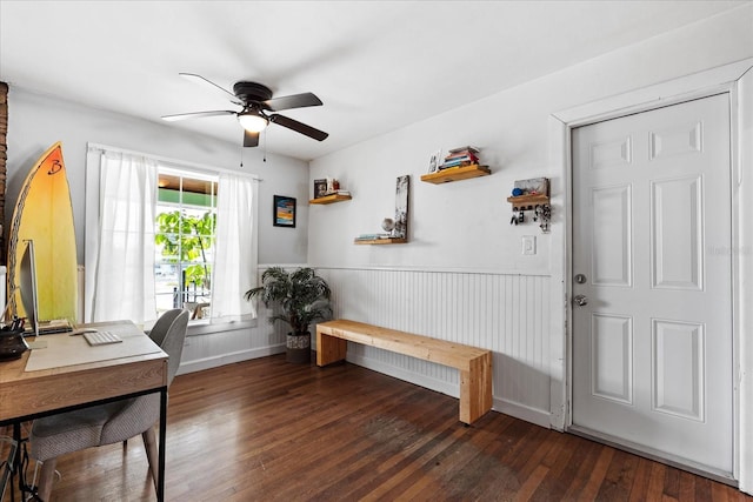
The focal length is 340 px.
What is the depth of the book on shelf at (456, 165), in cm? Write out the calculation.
Opposite edges: (439, 167), (478, 162)
True size ≈ 32.6 cm
Apparent size = √((478 - 439)² + (167 - 162)²) = 39 px
Depth = focal length × true size / apparent size = 340 × 32.6 / 39 = 284.2 cm
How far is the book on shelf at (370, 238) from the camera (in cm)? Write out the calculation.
Opposite edges: (354, 239), (390, 238)
True size ≈ 38.8 cm
Apparent size = √((390 - 354)² + (239 - 238)²) = 36 px
Depth = focal length × true size / apparent size = 340 × 38.8 / 36 = 366.4 cm
